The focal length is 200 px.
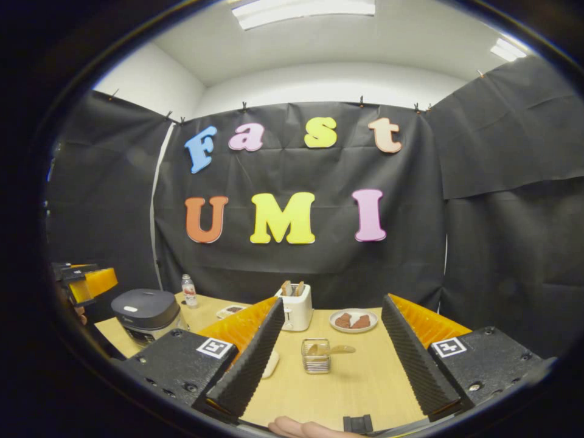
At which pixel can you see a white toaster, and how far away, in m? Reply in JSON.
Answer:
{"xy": [295, 307], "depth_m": 0.675}

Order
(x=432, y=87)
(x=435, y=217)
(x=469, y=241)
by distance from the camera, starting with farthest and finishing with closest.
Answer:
(x=432, y=87) > (x=435, y=217) > (x=469, y=241)

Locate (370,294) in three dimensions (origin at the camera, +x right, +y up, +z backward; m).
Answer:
(0.409, -0.473, -0.926)

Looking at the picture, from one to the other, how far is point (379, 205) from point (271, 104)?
1101 millimetres

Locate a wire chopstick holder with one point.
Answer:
(316, 358)

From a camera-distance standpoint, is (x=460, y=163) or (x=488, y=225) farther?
(x=460, y=163)

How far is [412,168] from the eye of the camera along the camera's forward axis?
95.9 cm

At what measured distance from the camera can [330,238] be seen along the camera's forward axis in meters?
1.007

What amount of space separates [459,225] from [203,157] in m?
1.663

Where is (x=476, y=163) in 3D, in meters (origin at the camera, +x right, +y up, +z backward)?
(0.908, 0.340, -0.620)

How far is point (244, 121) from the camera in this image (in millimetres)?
1205

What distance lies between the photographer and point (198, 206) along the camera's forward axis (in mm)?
1165

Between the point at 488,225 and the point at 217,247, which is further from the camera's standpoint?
the point at 217,247

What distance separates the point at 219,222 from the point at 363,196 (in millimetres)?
849

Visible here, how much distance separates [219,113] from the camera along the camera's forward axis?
126.2 cm

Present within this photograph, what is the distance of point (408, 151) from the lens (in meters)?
0.952

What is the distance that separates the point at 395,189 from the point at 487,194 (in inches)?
20.37

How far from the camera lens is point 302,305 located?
2.234 ft

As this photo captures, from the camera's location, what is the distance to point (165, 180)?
1226 mm
